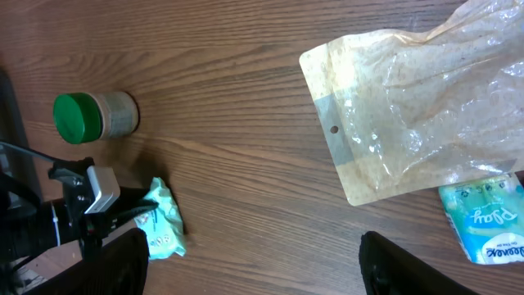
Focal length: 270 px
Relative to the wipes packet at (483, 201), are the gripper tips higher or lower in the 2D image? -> lower
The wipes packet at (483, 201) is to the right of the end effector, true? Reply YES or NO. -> YES
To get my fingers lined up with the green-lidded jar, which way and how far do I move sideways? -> 0.211m left
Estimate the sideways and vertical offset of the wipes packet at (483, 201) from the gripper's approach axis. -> 0.177m right and 0.056m down
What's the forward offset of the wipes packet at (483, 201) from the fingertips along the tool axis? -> 0.101m
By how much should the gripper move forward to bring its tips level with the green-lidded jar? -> 0.245m
